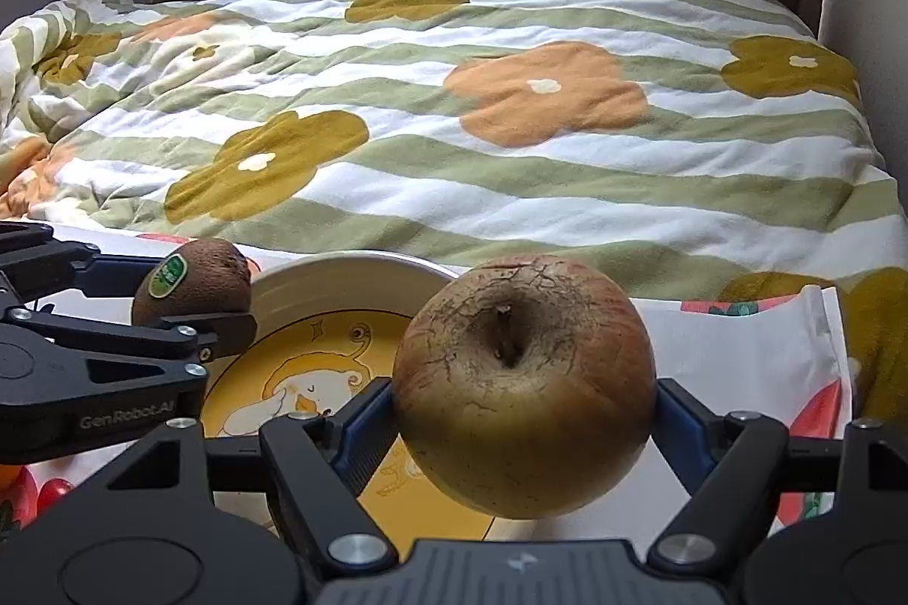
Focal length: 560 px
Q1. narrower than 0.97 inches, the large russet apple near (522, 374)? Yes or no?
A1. no

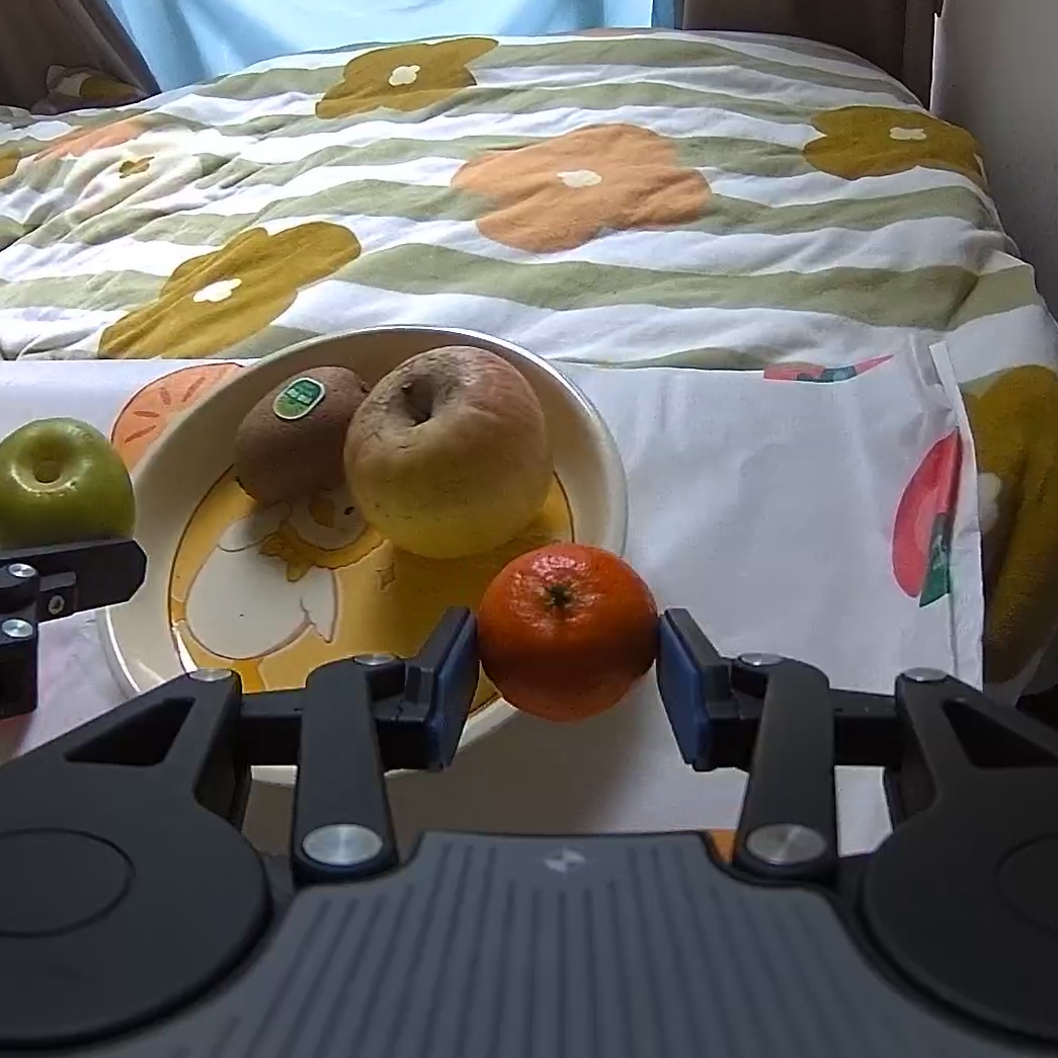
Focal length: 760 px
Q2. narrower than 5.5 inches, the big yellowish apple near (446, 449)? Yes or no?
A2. yes

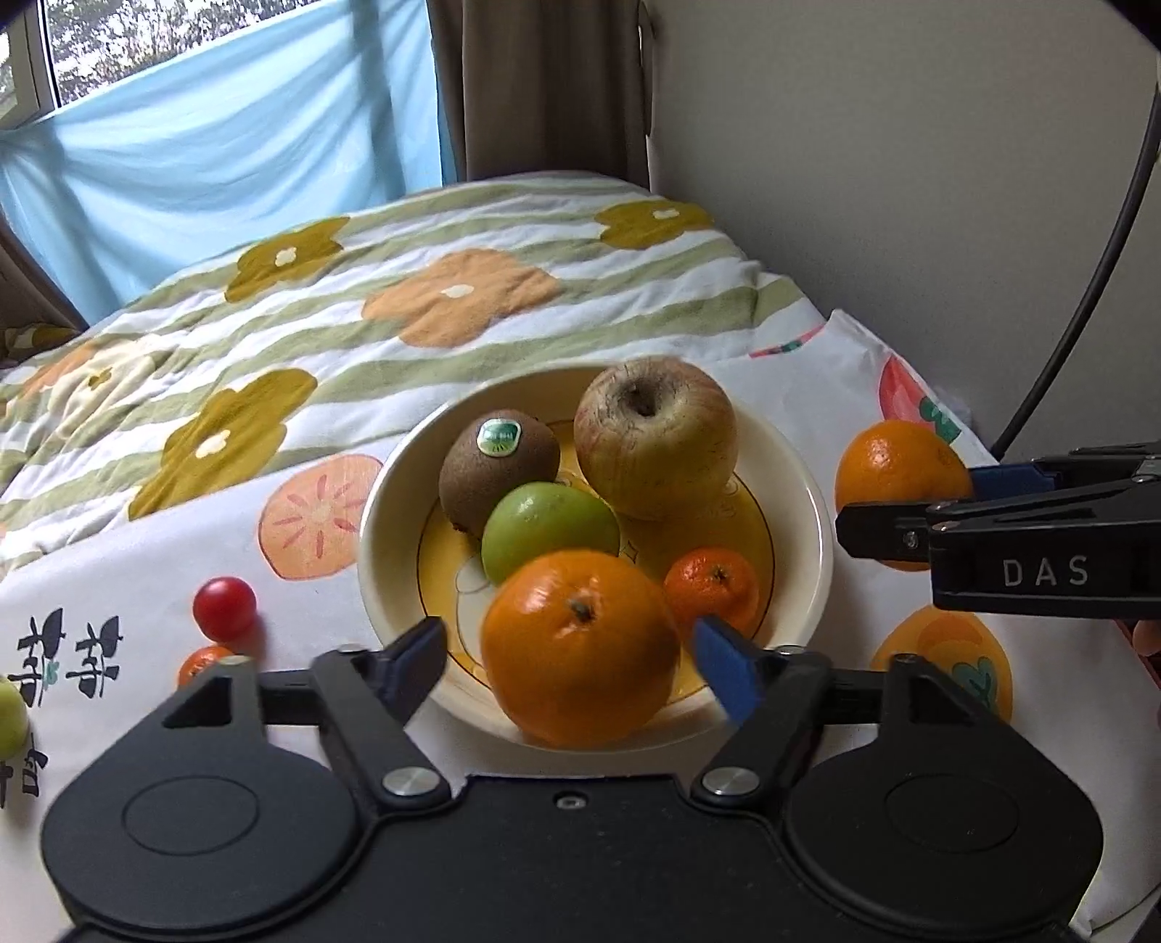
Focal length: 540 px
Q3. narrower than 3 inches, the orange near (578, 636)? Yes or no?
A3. yes

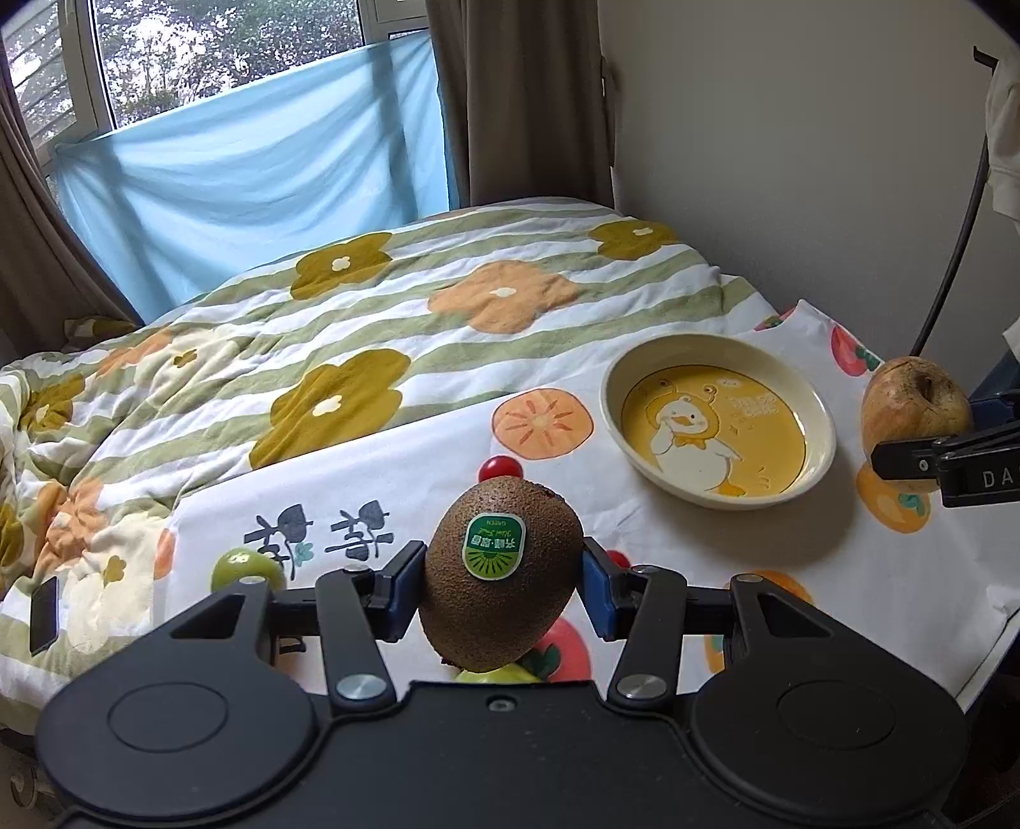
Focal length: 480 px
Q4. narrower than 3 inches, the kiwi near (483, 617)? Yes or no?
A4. yes

